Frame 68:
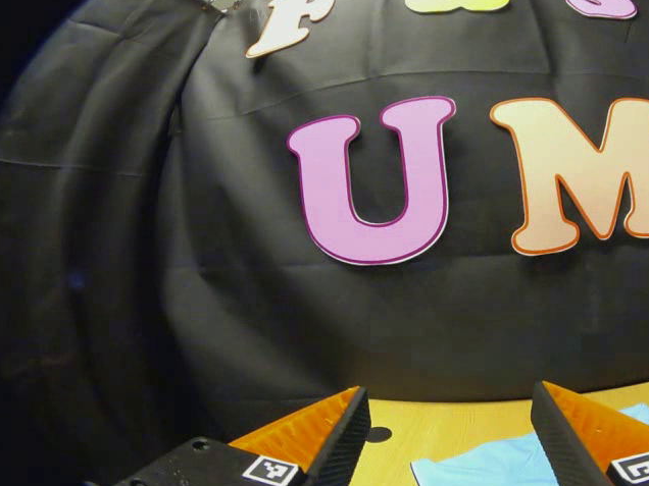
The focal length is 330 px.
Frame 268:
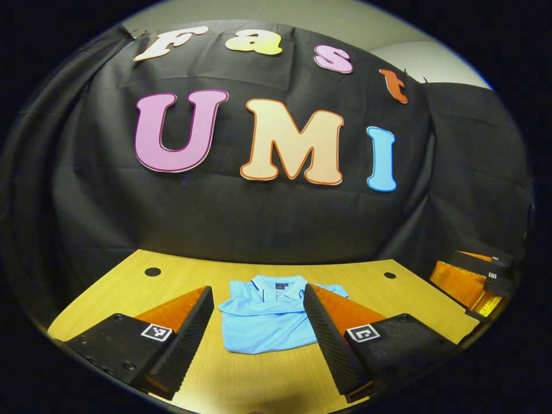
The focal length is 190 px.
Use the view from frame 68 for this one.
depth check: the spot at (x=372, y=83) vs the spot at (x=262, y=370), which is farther The more distant is the spot at (x=262, y=370).
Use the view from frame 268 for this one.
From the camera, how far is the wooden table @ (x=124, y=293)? Somewhere near 0.292 metres.
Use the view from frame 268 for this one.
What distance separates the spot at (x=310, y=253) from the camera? Roughly 0.616 metres from the viewpoint.
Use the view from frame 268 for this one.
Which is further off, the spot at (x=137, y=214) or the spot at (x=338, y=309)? The spot at (x=137, y=214) is deeper.
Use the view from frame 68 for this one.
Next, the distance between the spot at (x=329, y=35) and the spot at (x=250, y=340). My estimate is 0.809 metres.
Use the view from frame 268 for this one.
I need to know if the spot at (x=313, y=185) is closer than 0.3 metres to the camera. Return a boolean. false
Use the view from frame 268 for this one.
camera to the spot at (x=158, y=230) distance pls The spot at (x=158, y=230) sits about 0.508 metres away.
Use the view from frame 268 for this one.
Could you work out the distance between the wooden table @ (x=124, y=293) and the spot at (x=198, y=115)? About 0.603 metres.
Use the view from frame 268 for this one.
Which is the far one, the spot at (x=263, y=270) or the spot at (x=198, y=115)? The farther one is the spot at (x=263, y=270).
